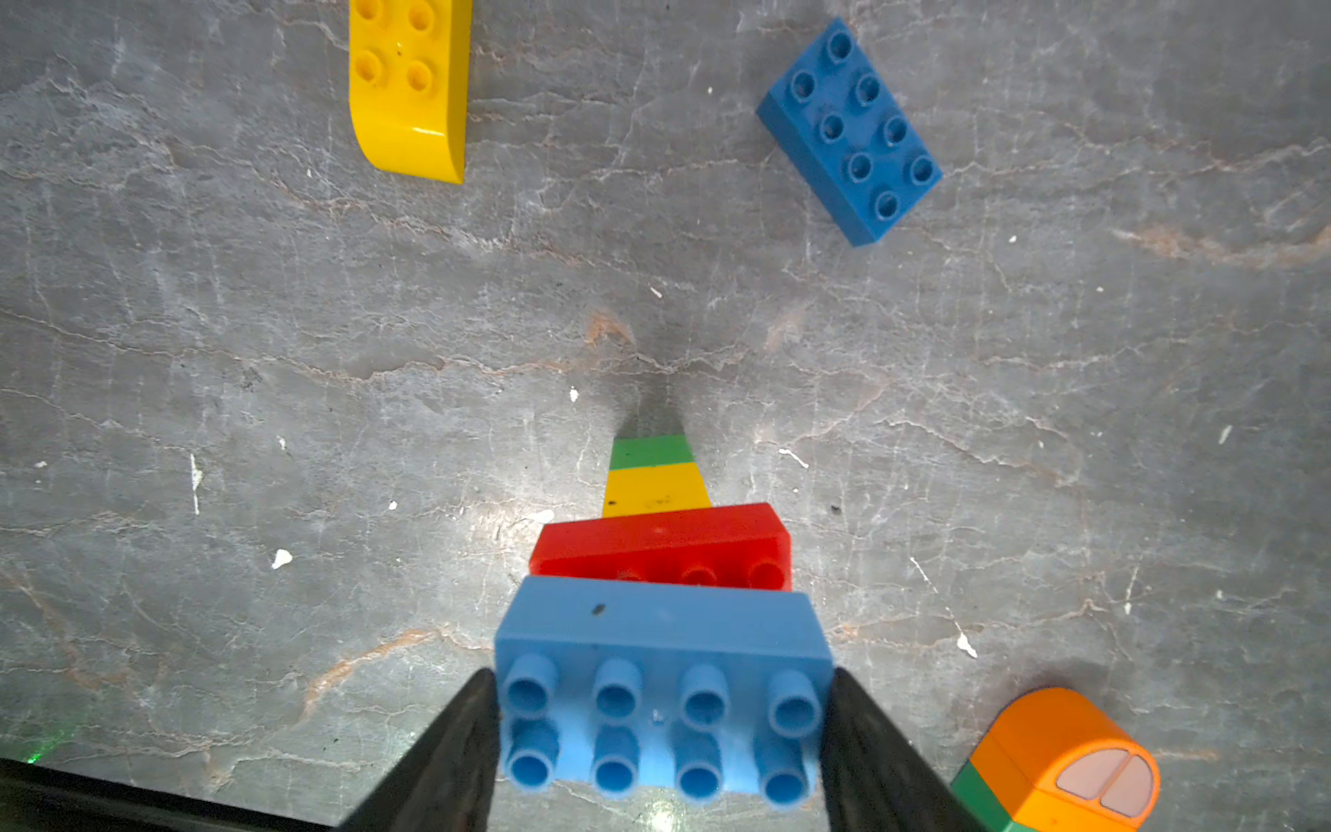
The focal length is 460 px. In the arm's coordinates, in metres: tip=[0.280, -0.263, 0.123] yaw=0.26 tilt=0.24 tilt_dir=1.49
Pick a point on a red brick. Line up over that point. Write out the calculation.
Red brick: at (663, 540)
Going straight down, the gripper lands at: (660, 685)
Error right in the image: about 0.003 m
Error up in the image: about 0.018 m
Image right, in the arm's axes = (cos(yaw), sin(yaw)) = (cos(0.26), sin(0.26)) = (0.966, 0.257)
Image up, in the arm's axes = (-sin(yaw), cos(yaw)) = (-0.257, 0.966)
Move = error right * image right + error up * image up = 0.003 * (0.966, 0.257) + 0.018 * (-0.257, 0.966) = (-0.002, 0.018) m
New position = tip + move = (0.280, -0.263) + (-0.002, 0.018) = (0.278, -0.245) m
Length of the move = sqrt((-0.002)^2 + 0.018^2) = 0.018 m
Already lined up (within 0.02 m)? 0.018 < 0.02, so yes
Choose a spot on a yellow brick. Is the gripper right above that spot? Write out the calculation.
Yellow brick: at (656, 489)
Going straight down, the gripper lands at: (660, 685)
Error right in the image: about 0.003 m
Error up in the image: about 0.016 m
Image right, in the arm's axes = (cos(yaw), sin(yaw)) = (cos(0.26), sin(0.26)) = (0.966, 0.257)
Image up, in the arm's axes = (-sin(yaw), cos(yaw)) = (-0.257, 0.966)
Move = error right * image right + error up * image up = 0.003 * (0.966, 0.257) + 0.016 * (-0.257, 0.966) = (-0.001, 0.016) m
New position = tip + move = (0.280, -0.263) + (-0.001, 0.016) = (0.279, -0.247) m
Length of the move = sqrt((-0.001)^2 + 0.016^2) = 0.016 m
Lined up (within 0.02 m)? 0.016 < 0.02, so yes
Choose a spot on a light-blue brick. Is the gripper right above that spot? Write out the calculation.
Light-blue brick: at (663, 627)
Going straight down, the gripper lands at: (660, 685)
Error right in the image: about 0.000 m
Error up in the image: about 0.016 m
Image right, in the arm's axes = (cos(yaw), sin(yaw)) = (cos(0.26), sin(0.26)) = (0.966, 0.257)
Image up, in the arm's axes = (-sin(yaw), cos(yaw)) = (-0.257, 0.966)
Move = error right * image right + error up * image up = 0.000 * (0.966, 0.257) + 0.016 * (-0.257, 0.966) = (-0.004, 0.015) m
New position = tip + move = (0.280, -0.263) + (-0.004, 0.015) = (0.276, -0.248) m
Length of the move = sqrt((-0.004)^2 + 0.015^2) = 0.016 m
Lined up (within 0.02 m)? 0.016 < 0.02, so yes
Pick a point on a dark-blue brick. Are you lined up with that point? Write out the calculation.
Dark-blue brick: at (850, 130)
Going straight down, the gripper lands at: (660, 685)
Error right in the image: about 0.076 m
Error up in the image: about 0.127 m
Image right, in the arm's axes = (cos(yaw), sin(yaw)) = (cos(0.26), sin(0.26)) = (0.966, 0.257)
Image up, in the arm's axes = (-sin(yaw), cos(yaw)) = (-0.257, 0.966)
Move = error right * image right + error up * image up = 0.076 * (0.966, 0.257) + 0.127 * (-0.257, 0.966) = (0.041, 0.142) m
New position = tip + move = (0.280, -0.263) + (0.041, 0.142) = (0.321, -0.121) m
Length of the move = sqrt(0.041^2 + 0.142^2) = 0.148 m
Lined up (within 0.02 m)? 0.148 >= 0.02, so no
